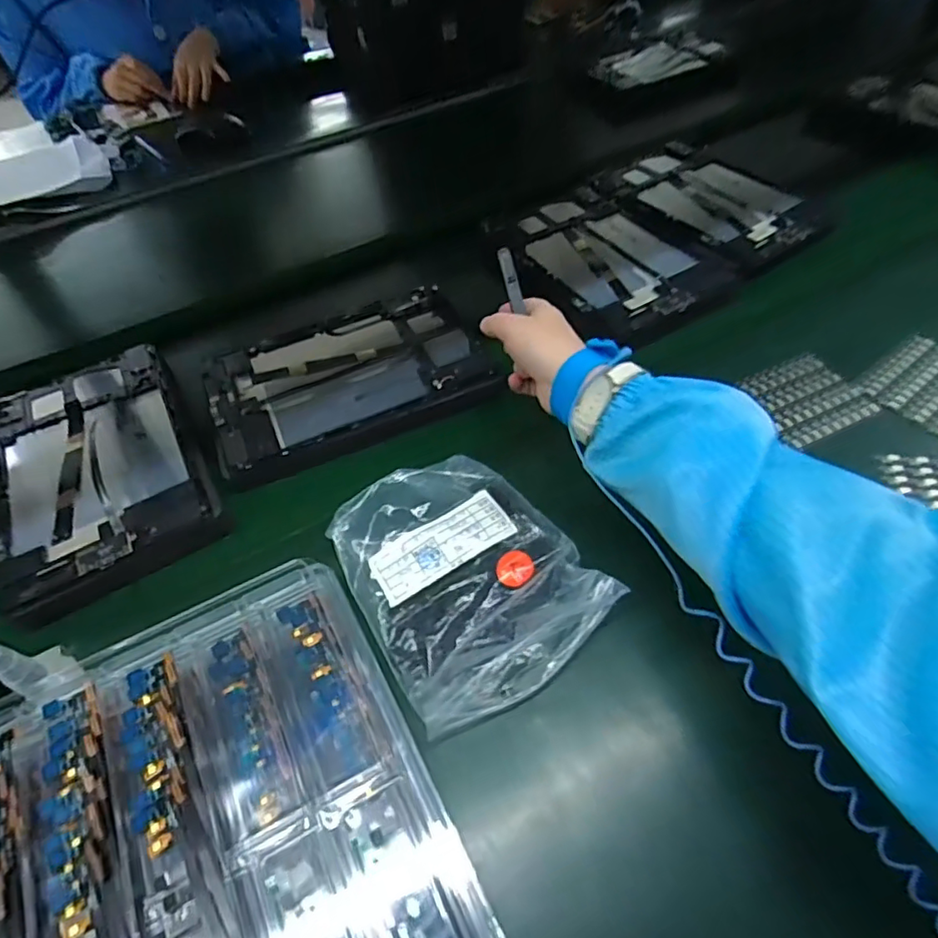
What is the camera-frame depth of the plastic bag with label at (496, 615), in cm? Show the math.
Opposite edges: (401, 468), (521, 702)
True size across the view ≈ 17.2 cm
Size in pixels = √((521 − 401)² + (702 − 468)²) = 263 px
Focal length ≈ 580 px
Distance from the camera = focal length × true size / size in pixels = 580 × 17.2 / 263 = 37.9 cm
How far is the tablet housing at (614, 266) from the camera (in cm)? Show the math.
Opposite edges: (488, 235), (739, 283)
True size across the view ≈ 26.1 cm
Size in pixels = √((739 − 488)² + (283 − 235)²) = 256 px
Distance from the camera = focal length × true size / size in pixels = 580 × 26.1 / 256 = 59.1 cm
